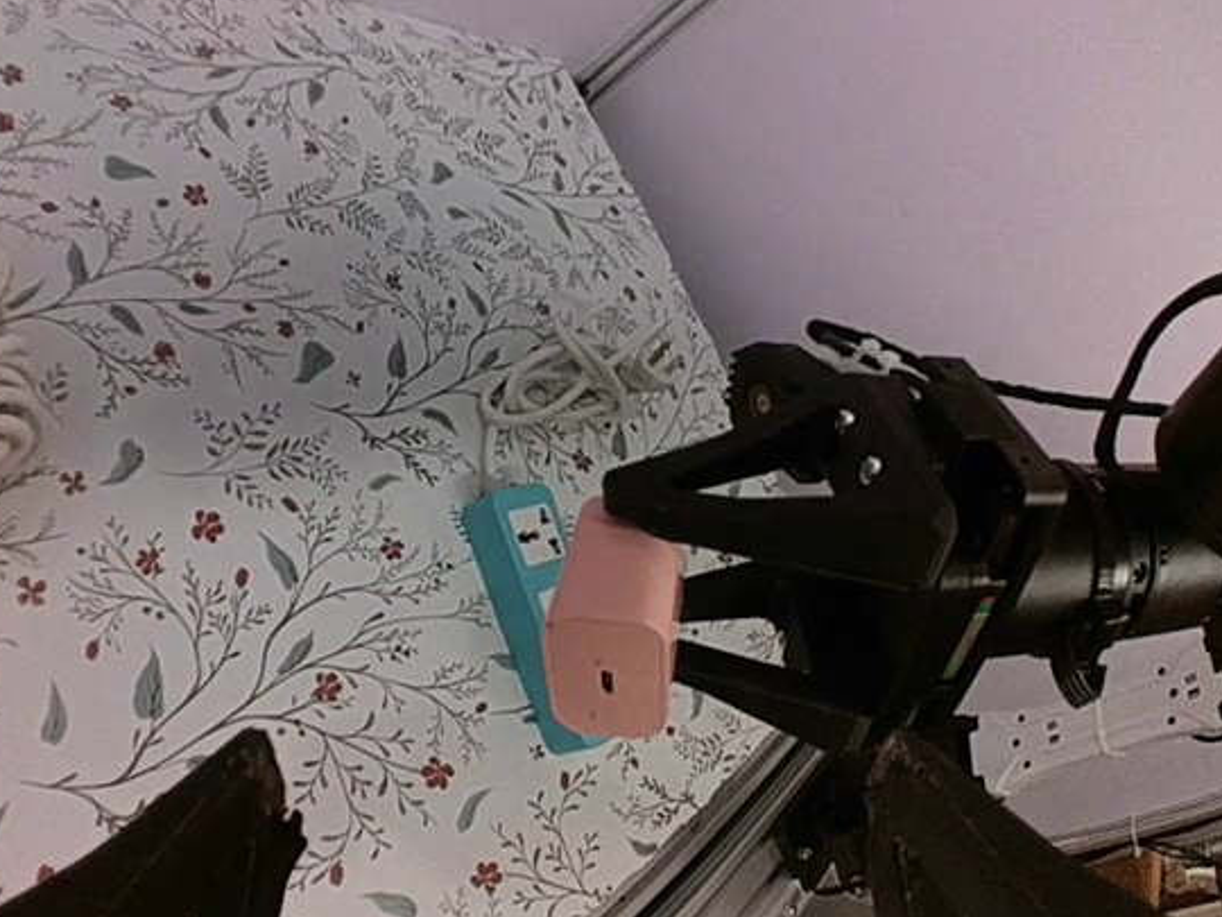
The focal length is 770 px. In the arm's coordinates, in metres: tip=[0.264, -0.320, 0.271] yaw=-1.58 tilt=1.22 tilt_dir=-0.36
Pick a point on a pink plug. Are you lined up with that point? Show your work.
Pink plug: pixel (616, 621)
Where the gripper would land if lowered vertically: (126, 803)
Error right in the image ~ 0.039 m
Error up in the image ~ 0.040 m
Image right, in the arm's axes = (cos(yaw), sin(yaw)) = (cos(-1.58), sin(-1.58)) = (-0.009, -1.000)
Image up, in the arm's axes = (-sin(yaw), cos(yaw)) = (1.000, -0.009)
Move = error right * image right + error up * image up = 0.039 * (-0.009, -1.000) + 0.040 * (1.000, -0.009) = (0.040, -0.039) m
Goal = tip + move = (0.264, -0.320) + (0.040, -0.039) = (0.304, -0.359) m
Length of the move = sqrt(0.040**2 + (-0.039)**2) = 0.056 m
Lined up (within 0.02 m)? 0.056 >= 0.02, so no
